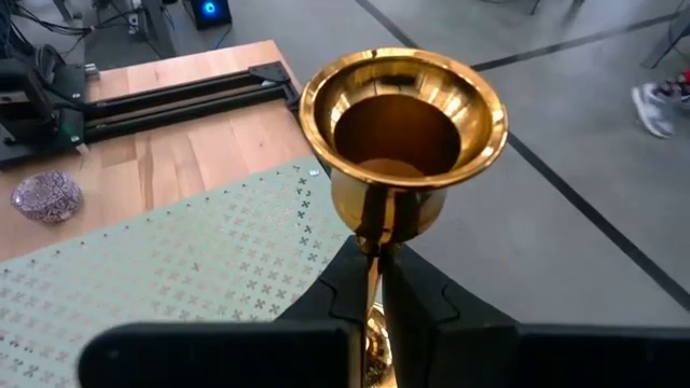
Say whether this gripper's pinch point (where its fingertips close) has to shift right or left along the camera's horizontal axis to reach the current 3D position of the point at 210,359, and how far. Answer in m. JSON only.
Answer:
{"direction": "left", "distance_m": 0.023}

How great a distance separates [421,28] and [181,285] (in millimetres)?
2652

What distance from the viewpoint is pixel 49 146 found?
48.0 centimetres

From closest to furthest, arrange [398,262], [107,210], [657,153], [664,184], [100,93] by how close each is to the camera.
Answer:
[398,262], [107,210], [100,93], [664,184], [657,153]

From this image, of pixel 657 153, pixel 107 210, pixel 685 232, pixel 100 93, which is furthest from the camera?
pixel 657 153

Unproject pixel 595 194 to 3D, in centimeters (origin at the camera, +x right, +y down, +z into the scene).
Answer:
(116.9, 0.8, 160.9)

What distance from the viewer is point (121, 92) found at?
1.941ft

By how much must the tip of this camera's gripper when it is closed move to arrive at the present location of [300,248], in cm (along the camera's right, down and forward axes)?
(-4.4, 2.5, 16.3)

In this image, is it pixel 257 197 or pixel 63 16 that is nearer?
pixel 257 197

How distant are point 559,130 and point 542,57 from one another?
754 millimetres

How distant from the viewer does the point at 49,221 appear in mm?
420

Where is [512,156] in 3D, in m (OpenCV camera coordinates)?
(0.839, -0.179, 1.733)

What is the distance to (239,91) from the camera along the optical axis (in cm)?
58.5

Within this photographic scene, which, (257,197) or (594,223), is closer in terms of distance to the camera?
(257,197)

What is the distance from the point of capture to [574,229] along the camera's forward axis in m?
1.483

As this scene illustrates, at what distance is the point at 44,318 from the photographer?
0.755 feet

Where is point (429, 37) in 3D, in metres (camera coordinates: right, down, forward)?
(0.597, -1.083, 2.424)

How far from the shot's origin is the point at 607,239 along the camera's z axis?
1456 mm

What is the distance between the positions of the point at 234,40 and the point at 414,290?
8.343 ft

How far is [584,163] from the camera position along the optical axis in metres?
1.731

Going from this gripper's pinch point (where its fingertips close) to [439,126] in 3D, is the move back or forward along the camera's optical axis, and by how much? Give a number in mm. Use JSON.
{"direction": "back", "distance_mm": 17}

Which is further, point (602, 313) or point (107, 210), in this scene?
point (602, 313)

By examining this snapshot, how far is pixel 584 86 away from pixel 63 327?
8.706 feet

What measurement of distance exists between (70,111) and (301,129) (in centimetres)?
34.1

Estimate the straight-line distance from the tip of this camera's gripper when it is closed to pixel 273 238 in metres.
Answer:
0.181

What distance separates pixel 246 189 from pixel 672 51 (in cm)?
338.1

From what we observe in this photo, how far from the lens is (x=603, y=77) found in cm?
222.4
